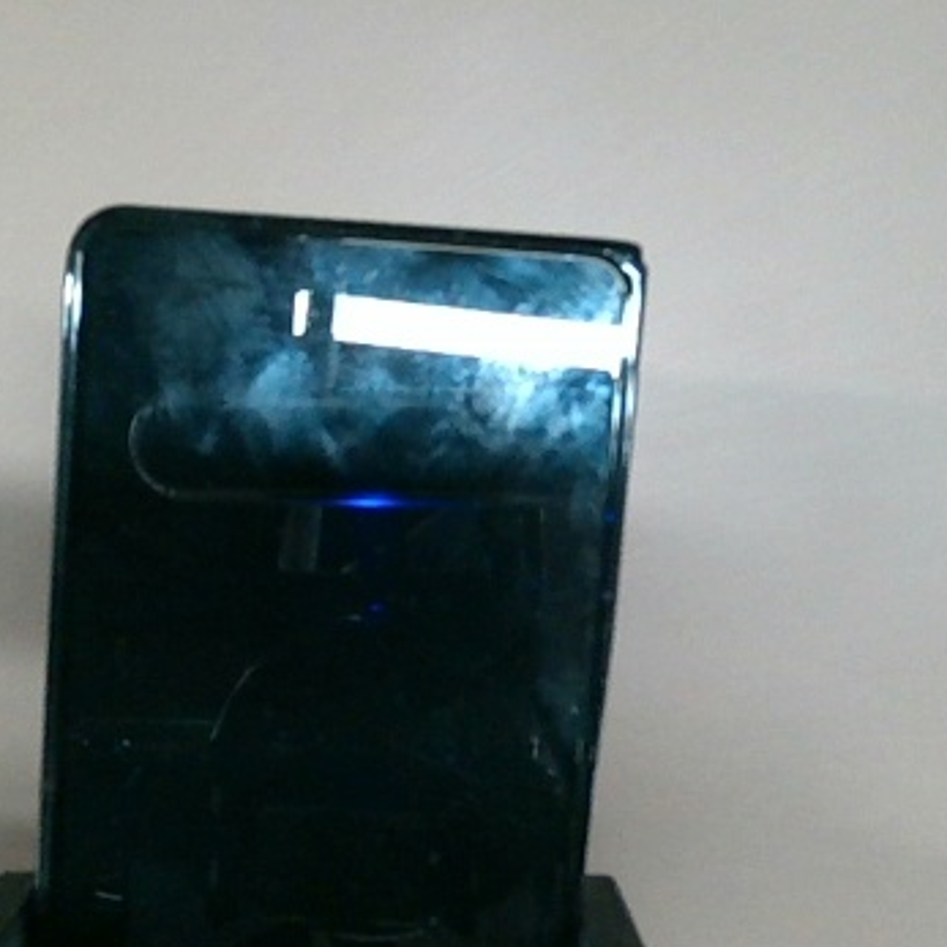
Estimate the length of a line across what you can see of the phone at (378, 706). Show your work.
Real size ≈ 6.9 cm
Edges: (47, 690), (597, 717)
Size in pixels = √((597 - 47)² + (717 - 690)²) = 551 px
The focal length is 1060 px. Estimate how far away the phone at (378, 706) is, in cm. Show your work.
Depth = focal length × real size / size in pixels = 1060 × 6.9 / 551 = 13.3 cm
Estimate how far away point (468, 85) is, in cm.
20.1
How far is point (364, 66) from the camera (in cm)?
20.0
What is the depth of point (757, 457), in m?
0.206
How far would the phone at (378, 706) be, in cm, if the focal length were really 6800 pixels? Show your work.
Depth = focal length × real size / size in pixels = 6800 × 6.9 / 551 = 85.2 cm
